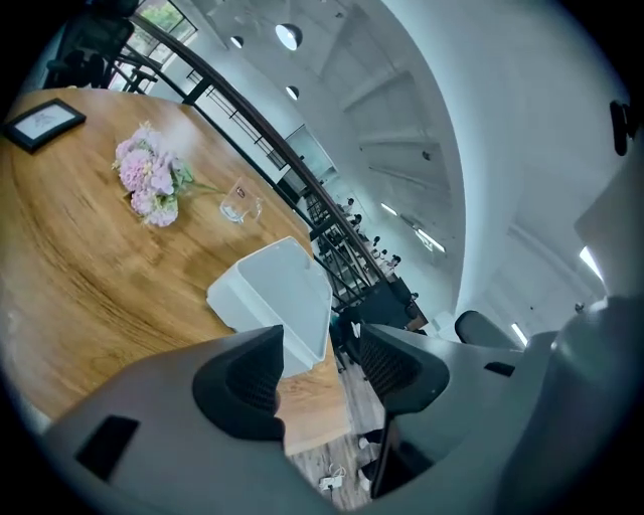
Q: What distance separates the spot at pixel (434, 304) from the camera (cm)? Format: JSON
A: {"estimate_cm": 402.6}
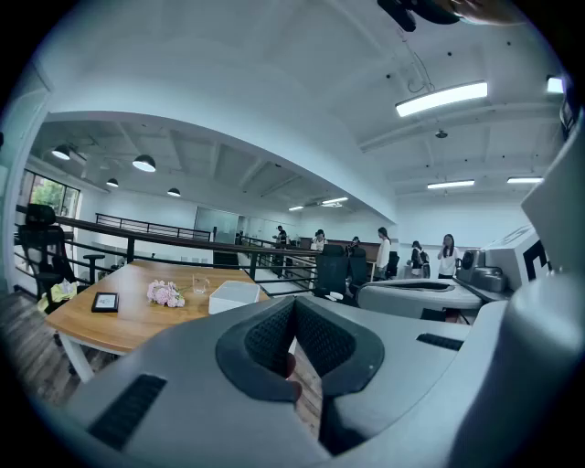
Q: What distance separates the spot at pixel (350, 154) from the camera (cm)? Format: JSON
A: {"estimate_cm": 270.8}
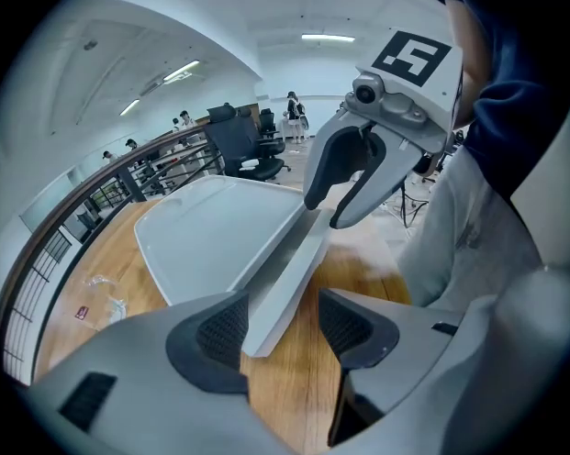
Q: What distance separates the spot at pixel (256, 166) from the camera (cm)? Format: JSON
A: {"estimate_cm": 150.1}
